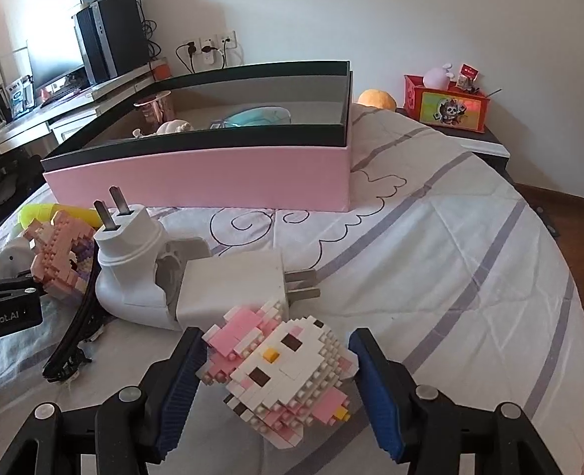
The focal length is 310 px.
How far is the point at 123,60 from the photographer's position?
1008 mm

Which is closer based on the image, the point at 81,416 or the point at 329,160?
the point at 81,416

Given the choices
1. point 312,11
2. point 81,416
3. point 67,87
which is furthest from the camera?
point 67,87

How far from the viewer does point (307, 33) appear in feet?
3.636

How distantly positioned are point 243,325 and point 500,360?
0.116 m

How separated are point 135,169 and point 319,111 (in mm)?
230

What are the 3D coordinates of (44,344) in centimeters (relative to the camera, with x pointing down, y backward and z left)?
(6.2, -13.2, 14.9)

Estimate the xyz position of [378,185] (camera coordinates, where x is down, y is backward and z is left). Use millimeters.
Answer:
(-39, -220, -64)

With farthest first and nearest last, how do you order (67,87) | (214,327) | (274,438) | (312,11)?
(67,87)
(312,11)
(214,327)
(274,438)

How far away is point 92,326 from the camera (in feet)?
0.451

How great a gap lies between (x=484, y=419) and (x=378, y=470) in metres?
0.047

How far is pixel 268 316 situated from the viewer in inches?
4.37

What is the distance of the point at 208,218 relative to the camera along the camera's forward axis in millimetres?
209

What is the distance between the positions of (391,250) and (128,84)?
1.306m

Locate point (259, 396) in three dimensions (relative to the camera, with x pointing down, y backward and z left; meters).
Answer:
(0.048, -0.084, 0.009)

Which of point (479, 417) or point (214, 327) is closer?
point (479, 417)

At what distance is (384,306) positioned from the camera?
0.141m

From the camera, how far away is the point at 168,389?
72 millimetres

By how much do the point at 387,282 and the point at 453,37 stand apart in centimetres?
139.0

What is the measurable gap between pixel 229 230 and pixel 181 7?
1444 mm

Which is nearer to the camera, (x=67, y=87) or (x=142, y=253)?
(x=142, y=253)

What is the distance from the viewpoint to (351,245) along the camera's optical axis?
0.573 feet

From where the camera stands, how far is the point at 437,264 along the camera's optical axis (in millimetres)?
156
